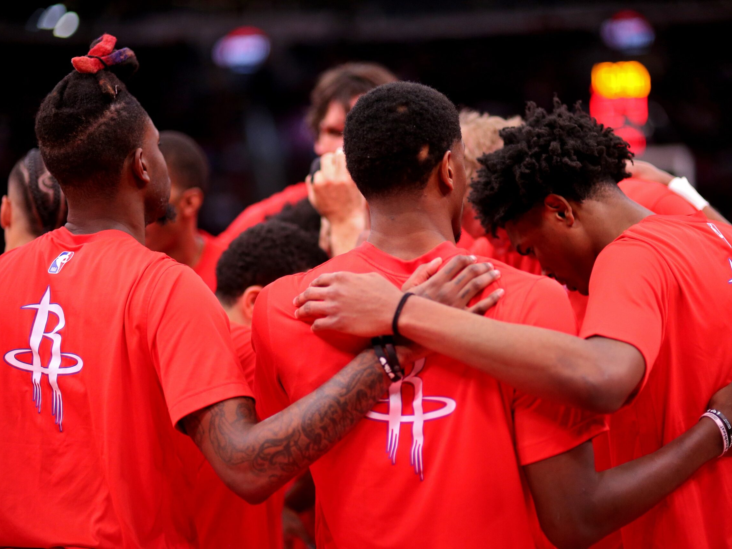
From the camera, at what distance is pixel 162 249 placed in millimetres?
3855

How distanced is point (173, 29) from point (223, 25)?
0.79 meters

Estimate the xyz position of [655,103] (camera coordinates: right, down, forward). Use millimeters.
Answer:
(5713, -3378, 13570)

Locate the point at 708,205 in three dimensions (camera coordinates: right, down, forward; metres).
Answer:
(1.49, -0.30, 2.99)

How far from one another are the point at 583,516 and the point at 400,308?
2.14 feet

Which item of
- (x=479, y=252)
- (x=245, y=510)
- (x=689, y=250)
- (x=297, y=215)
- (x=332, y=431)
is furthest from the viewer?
(x=297, y=215)

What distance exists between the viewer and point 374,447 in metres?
1.71

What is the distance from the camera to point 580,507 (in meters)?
1.61

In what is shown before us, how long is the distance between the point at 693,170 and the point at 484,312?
13.4m

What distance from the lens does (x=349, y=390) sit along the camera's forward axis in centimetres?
165

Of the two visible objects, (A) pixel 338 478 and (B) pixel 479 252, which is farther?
(B) pixel 479 252

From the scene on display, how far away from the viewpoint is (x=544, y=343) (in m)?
1.58

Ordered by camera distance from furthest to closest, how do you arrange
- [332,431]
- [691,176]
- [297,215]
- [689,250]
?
1. [691,176]
2. [297,215]
3. [689,250]
4. [332,431]

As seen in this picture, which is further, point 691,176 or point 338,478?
point 691,176

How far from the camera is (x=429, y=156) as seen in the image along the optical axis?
5.81ft

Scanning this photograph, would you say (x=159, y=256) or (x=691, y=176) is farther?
(x=691, y=176)

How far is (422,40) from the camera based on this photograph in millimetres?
11748

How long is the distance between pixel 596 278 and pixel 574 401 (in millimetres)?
425

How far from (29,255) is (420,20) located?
404 inches

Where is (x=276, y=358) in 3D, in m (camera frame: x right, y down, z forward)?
(-0.24, 0.22, 1.82)

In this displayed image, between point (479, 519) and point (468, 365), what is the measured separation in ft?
1.19

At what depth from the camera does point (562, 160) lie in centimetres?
212

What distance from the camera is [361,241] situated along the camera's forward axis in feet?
9.59
